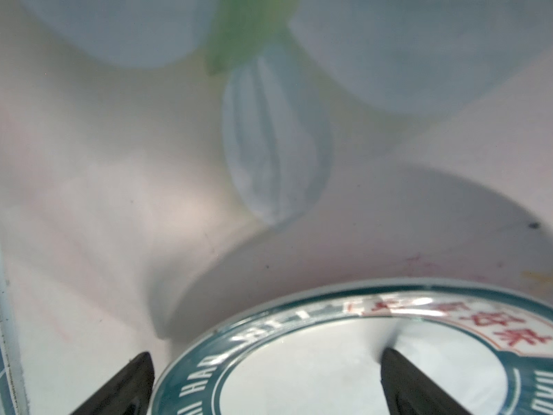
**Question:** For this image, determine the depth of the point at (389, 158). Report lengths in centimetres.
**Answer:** ~6.7 cm.

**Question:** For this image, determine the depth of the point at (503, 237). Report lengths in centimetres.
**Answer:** ~7.8 cm.

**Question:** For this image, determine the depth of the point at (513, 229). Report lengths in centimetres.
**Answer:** ~7.7 cm.

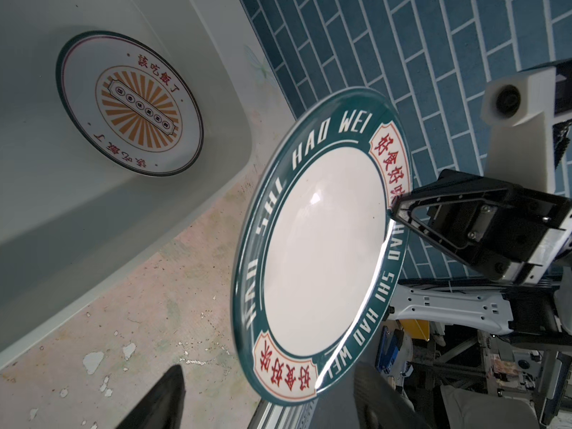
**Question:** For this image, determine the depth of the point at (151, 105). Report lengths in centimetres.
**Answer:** ~34.5 cm.

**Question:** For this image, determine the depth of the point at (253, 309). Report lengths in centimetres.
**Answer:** ~10.3 cm.

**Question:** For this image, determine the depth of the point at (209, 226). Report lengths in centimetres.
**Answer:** ~38.4 cm.

